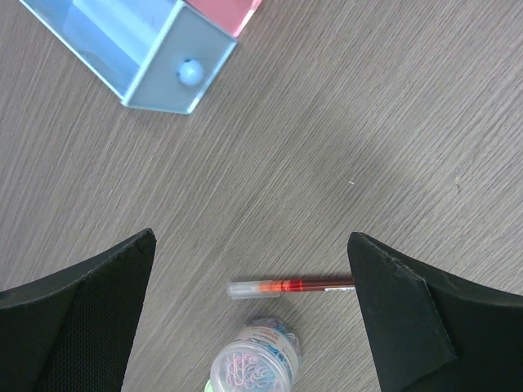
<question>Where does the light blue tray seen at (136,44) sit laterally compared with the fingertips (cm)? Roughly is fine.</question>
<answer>11 left</answer>
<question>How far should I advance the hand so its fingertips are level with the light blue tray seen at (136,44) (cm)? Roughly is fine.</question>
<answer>20</answer>
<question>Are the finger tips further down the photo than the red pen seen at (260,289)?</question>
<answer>no</answer>
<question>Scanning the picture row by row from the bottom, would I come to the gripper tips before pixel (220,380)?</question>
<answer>no</answer>
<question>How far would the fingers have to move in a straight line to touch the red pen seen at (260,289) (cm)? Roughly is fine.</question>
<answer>13</answer>
